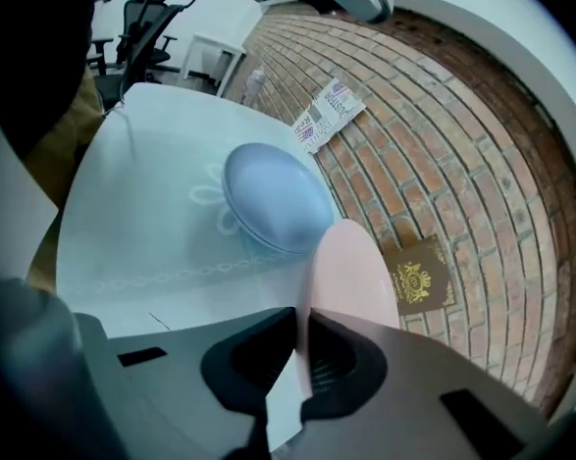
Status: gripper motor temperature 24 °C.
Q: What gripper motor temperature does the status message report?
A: The reported gripper motor temperature is 24 °C.
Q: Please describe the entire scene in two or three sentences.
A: A gripper with black fingertips is holding a pink plate above a pale table, on which a blue plate rests. A brick-patterned surface runs alongside the table, with a brown item bearing a gold emblem and a printed packet or paper near it. A black office chair and a small white table or stool are visible in the background.
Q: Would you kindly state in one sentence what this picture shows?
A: The picture shows a gripper holding a pink plate near a blue plate on a light-coloured table beside a brick-patterned surface.
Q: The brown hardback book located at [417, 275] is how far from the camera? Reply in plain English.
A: The range from the camera to the brown hardback book located at [417, 275] is 251mm.
